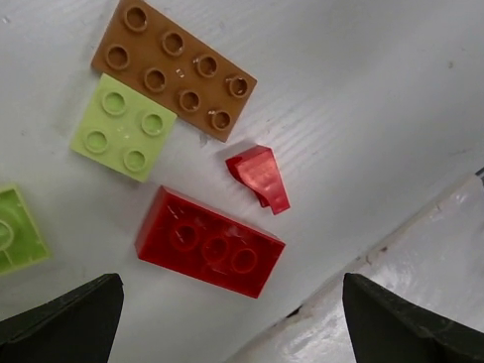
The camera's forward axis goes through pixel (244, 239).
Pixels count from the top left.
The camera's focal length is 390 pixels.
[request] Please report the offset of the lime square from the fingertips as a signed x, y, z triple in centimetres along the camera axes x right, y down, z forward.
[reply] -4.1, -6.0, 0.2
